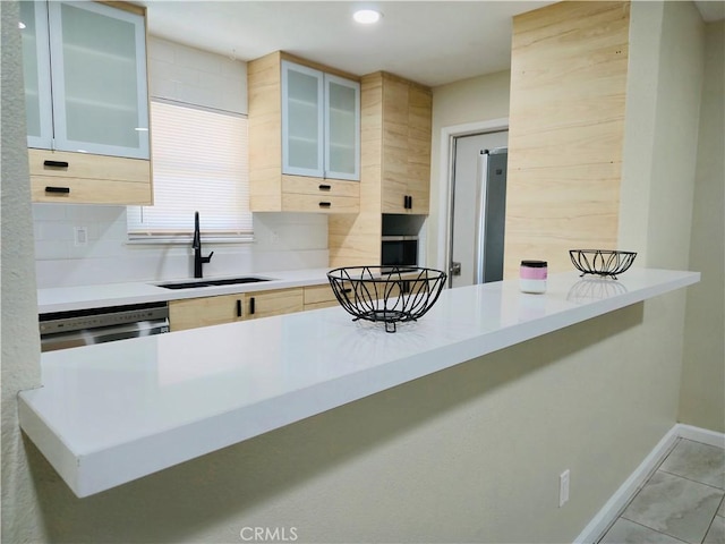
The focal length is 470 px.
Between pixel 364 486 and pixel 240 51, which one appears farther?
pixel 240 51

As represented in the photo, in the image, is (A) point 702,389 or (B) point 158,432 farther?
(A) point 702,389

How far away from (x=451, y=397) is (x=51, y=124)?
2.40 m

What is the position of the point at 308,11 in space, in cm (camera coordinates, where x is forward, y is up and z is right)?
(271, 149, -31)

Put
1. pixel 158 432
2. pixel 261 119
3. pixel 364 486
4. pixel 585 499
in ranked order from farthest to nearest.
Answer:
pixel 261 119
pixel 585 499
pixel 364 486
pixel 158 432

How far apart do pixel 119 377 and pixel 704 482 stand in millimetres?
3086

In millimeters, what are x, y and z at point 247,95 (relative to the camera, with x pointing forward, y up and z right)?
(3611, 1347, -879)

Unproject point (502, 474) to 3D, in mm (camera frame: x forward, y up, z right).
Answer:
(1459, -625, 432)

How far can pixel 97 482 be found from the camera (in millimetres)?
471

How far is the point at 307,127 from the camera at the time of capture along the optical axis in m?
3.55

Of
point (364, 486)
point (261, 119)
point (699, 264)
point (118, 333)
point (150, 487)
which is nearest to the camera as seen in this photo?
point (150, 487)

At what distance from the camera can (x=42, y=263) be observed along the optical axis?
2.69m

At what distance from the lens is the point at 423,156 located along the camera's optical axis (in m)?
4.19

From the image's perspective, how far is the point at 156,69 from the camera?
3098 mm

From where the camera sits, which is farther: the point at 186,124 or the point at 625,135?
the point at 186,124

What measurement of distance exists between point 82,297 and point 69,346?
0.26 meters

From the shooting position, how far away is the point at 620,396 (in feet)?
7.14

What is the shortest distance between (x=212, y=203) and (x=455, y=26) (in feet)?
6.68

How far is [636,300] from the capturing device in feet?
5.22

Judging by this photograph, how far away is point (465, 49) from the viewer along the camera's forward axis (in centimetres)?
329

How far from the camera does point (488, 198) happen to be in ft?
10.6

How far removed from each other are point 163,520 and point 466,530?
92cm

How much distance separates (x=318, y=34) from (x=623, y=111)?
1.87 meters
